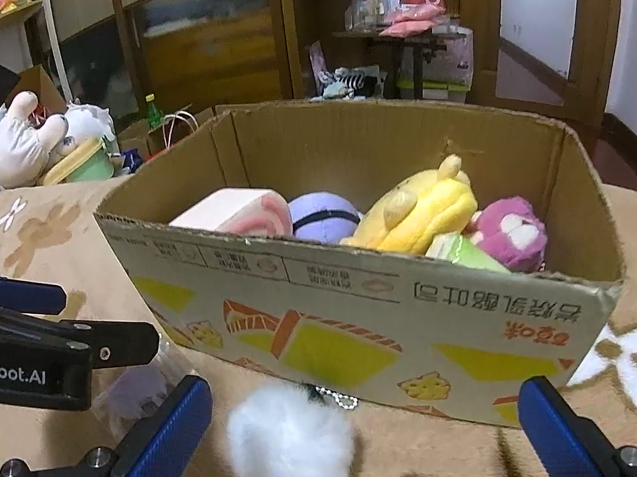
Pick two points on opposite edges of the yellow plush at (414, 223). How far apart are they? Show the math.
Physical size: about 3.3 cm
Endpoints: (393, 188), (428, 246)
Size in pixels = sqrt((428 - 393)^2 + (246 - 188)^2) = 68 px
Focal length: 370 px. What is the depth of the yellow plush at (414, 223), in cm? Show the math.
Distance from the camera = focal length * physical size / size in pixels = 370 * 3.3 / 68 = 18.0 cm
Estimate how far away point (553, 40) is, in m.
1.39
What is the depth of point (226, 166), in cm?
26.2
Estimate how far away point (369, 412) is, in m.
0.19
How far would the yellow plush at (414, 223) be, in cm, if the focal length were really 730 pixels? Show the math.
Distance from the camera = focal length * physical size / size in pixels = 730 * 3.3 / 68 = 35.4 cm
